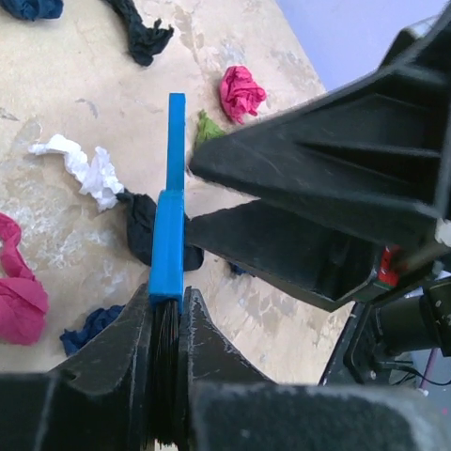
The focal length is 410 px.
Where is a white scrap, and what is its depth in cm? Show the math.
Pixel: (96, 176)
Endpoints: (51, 137), (117, 193)
Apparent span = √((117 - 51)² + (193 - 137)²) = 87 px
Real span ≈ 5.8 cm
Depth = focal length × real span / apparent span = 410 × 5.8 / 87 = 27.3 cm
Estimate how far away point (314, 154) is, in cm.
13.6
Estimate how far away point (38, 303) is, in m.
0.225
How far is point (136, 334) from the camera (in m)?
0.097
